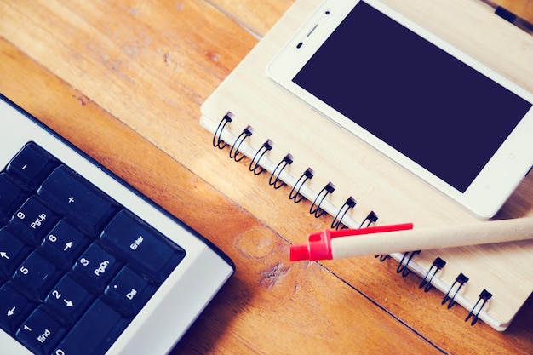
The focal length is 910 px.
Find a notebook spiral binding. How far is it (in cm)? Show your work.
Location: (341, 211)
Edges: (218, 127), (481, 311)
Size in the image = √((481 − 218)² + (311 − 127)²) = 321 px
Real size ≈ 15.5 cm
Depth = focal length × real size ÷ size in the image = 910 × 15.5 ÷ 321 = 43.9 cm
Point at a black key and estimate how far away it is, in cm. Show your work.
Location: (142, 245)
Edges: (109, 223), (174, 267)
Size in the image = √((174 − 109)² + (267 − 223)²) = 78 px
Real size ≈ 3.6 cm
Depth = focal length × real size ÷ size in the image = 910 × 3.6 ÷ 78 = 42.0 cm
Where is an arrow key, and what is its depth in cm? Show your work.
Location: (67, 300)
Edges: (61, 321), (74, 280)
Size in the image = √((74 − 61)² + (321 − 280)²) = 43 px
Real size ≈ 1.9 cm
Depth = focal length × real size ÷ size in the image = 910 × 1.9 ÷ 43 = 40.2 cm
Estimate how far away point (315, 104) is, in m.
0.438
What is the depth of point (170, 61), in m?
0.469
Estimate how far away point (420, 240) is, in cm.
41.0
